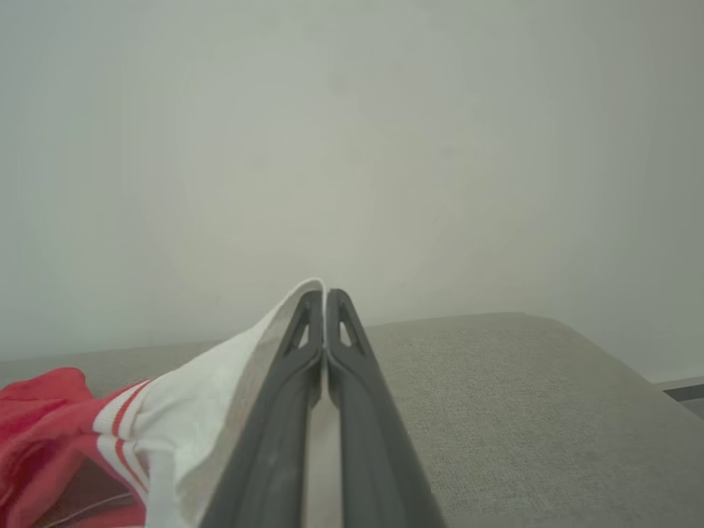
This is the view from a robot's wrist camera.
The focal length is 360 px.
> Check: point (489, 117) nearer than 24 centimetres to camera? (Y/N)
N
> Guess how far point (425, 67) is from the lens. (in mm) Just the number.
542
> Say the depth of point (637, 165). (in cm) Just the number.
61.3
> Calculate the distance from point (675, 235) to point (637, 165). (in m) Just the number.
0.162
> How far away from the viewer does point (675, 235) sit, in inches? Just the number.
25.7
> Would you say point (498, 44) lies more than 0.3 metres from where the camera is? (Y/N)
Y
